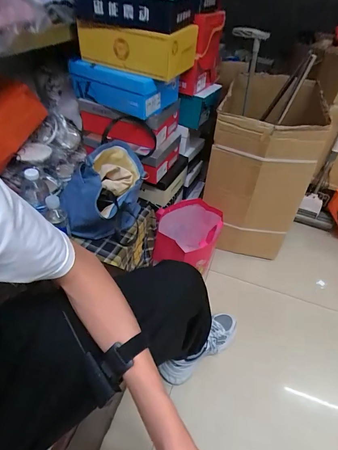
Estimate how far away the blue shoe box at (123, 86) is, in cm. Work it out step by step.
Edge pixels: (70, 77), (177, 99)
Physical span ≈ 38.4 cm
Span in the image = √((177 - 70)² + (99 - 77)²) = 109 px
Focal length ≈ 270 px
Depth = focal length × physical span / span in the image = 270 × 38.4 / 109 = 95.1 cm
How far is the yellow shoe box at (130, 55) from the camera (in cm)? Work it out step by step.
Edge pixels: (79, 50), (195, 53)
Physical span ≈ 36.6 cm
Span in the image = √((195 - 79)² + (53 - 50)²) = 116 px
Depth = focal length × physical span / span in the image = 270 × 36.6 / 116 = 85.2 cm
